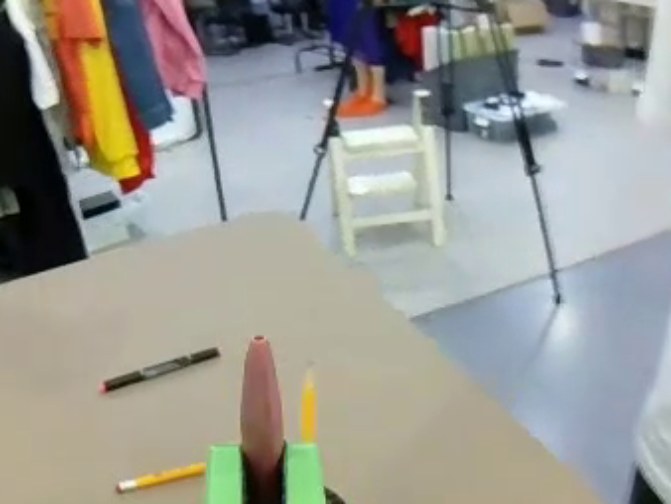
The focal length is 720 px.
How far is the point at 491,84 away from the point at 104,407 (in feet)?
13.66

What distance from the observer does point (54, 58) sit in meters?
1.89

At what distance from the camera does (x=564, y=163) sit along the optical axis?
3718mm

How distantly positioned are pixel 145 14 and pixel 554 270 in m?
1.68

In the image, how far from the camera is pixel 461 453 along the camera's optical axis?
592mm

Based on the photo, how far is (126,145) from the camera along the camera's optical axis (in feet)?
6.40

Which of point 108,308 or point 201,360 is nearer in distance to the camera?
point 201,360

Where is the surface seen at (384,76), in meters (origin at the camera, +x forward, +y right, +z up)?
(4.855, 0.346, 1.202)

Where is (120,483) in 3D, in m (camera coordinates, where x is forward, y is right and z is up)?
(0.589, -0.186, -0.202)

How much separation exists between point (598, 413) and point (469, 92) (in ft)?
9.37

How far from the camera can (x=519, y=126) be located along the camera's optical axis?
2.41m

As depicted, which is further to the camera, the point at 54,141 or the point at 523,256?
the point at 523,256

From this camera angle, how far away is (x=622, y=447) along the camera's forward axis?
6.036 feet

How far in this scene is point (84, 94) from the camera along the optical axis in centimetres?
187.7

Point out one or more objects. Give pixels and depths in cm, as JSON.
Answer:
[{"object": "dark reddish pen", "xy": [259, 393], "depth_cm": 14.4}]

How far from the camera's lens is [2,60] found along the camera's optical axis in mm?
1769

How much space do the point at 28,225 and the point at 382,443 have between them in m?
1.70

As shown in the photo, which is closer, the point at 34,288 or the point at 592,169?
the point at 34,288
